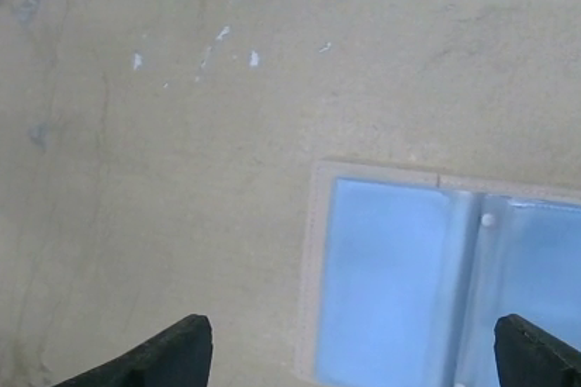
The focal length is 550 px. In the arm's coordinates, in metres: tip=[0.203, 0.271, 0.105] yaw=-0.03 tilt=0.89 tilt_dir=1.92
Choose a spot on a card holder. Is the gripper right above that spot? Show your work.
Card holder: at (418, 258)
Going straight down, the gripper lands at: (444, 290)
Gap right in the image ≈ -0.011 m
Gap up in the image ≈ 0.014 m
Image right, in the arm's axes = (cos(yaw), sin(yaw)) = (cos(-0.03), sin(-0.03)) = (1.000, -0.030)
Image up, in the arm's axes = (-sin(yaw), cos(yaw)) = (0.030, 1.000)
Move = gap right · image right + gap up · image up = -0.011 · (1.000, -0.030) + 0.014 · (0.030, 1.000) = (-0.011, 0.014) m
New position = tip + move = (0.203, 0.271) + (-0.011, 0.014) = (0.192, 0.285) m
Distance to move = √((-0.011)² + 0.014²) = 0.018 m
Lined up (within 0.02 m)? 0.018 < 0.02, so yes
